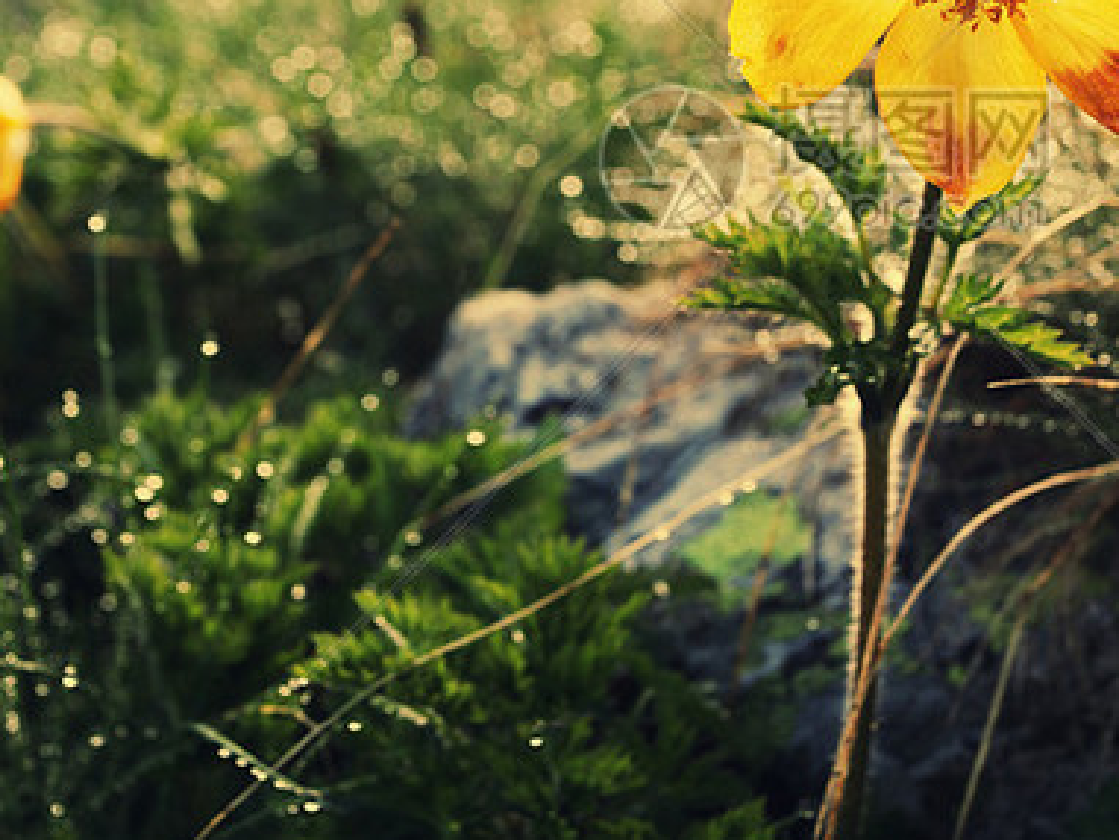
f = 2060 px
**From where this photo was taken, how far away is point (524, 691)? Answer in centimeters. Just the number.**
24.8

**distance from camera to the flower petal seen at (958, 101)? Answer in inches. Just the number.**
8.3

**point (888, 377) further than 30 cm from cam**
No.

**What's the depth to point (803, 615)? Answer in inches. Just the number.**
11.1

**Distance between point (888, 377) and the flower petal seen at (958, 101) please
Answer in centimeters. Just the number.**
3.0

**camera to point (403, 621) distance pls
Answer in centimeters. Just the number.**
25.0

